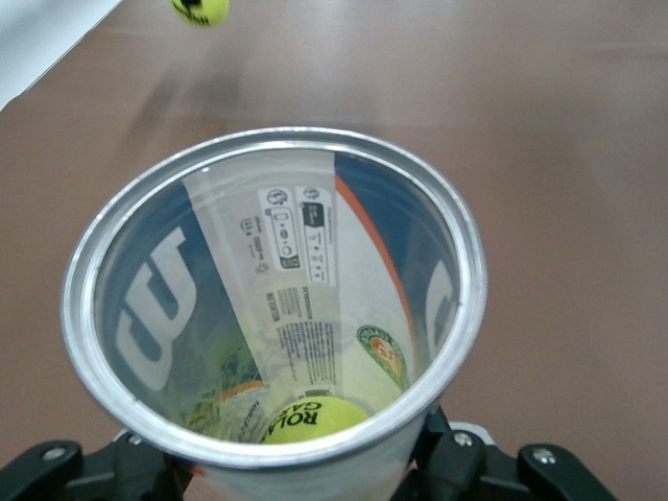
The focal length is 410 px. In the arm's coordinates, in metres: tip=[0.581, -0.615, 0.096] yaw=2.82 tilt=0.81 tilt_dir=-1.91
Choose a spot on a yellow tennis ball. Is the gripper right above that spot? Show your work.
Yellow tennis ball: pixel (311, 418)
Where the gripper would land: (314, 425)
Offset right in the image ~ -0.001 m
Offset up in the image ~ 0.004 m
Image right, in the arm's axes = (cos(yaw), sin(yaw)) = (cos(2.82), sin(2.82)) = (-0.949, 0.316)
Image up, in the arm's axes = (-sin(yaw), cos(yaw)) = (-0.316, -0.949)
Move = offset right * image right + offset up * image up = -0.001 * (-0.949, 0.316) + 0.004 * (-0.316, -0.949) = (0.000, -0.004) m
Target = tip + move = (0.581, -0.615) + (0.000, -0.004) = (0.581, -0.619) m
Distance to move = sqrt(0.000**2 + (-0.004)**2) = 0.004 m
Lined up (within 0.02 m)? 0.004 < 0.02, so yes
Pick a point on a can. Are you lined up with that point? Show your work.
Can: pixel (282, 265)
Where the gripper would land: (314, 425)
Offset right in the image ~ -0.009 m
Offset up in the image ~ 0.038 m
Image right, in the arm's axes = (cos(yaw), sin(yaw)) = (cos(2.82), sin(2.82)) = (-0.949, 0.316)
Image up, in the arm's axes = (-sin(yaw), cos(yaw)) = (-0.316, -0.949)
Move = offset right * image right + offset up * image up = -0.009 * (-0.949, 0.316) + 0.038 * (-0.316, -0.949) = (-0.003, -0.039) m
Target = tip + move = (0.581, -0.615) + (-0.003, -0.039) = (0.578, -0.654) m
Distance to move = sqrt((-0.003)**2 + (-0.039)**2) = 0.039 m
Lined up (within 0.02 m)? 0.039 >= 0.02, so no
